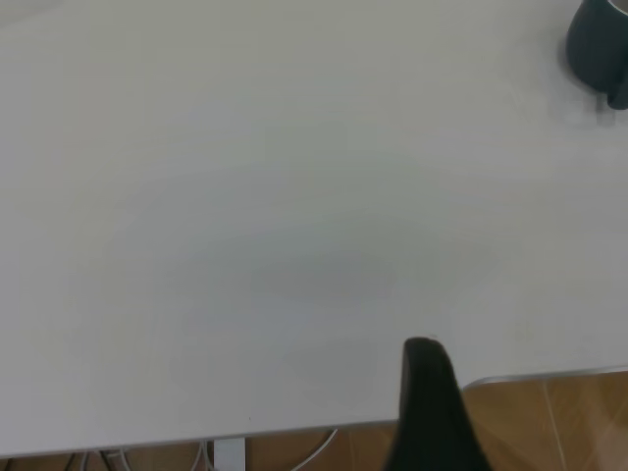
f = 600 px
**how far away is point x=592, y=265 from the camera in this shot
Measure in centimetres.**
47.5

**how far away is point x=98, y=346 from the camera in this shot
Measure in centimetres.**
45.7

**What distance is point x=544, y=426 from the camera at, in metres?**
1.342

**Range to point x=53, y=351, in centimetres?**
45.6

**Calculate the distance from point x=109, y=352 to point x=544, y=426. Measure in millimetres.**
1148

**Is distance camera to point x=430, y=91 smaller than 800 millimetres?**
yes

